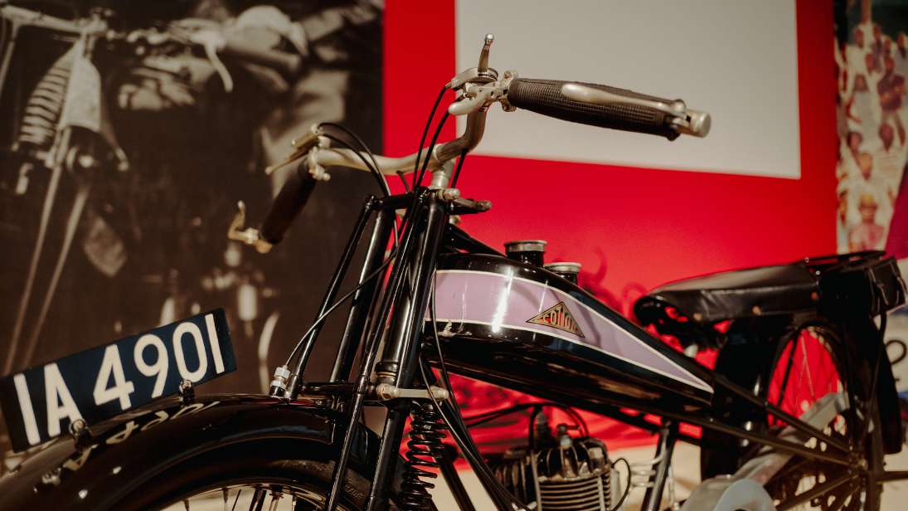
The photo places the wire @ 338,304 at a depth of 76.4 cm.
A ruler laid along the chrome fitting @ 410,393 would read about 8.8 cm.
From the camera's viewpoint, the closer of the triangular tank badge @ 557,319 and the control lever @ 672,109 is the control lever.
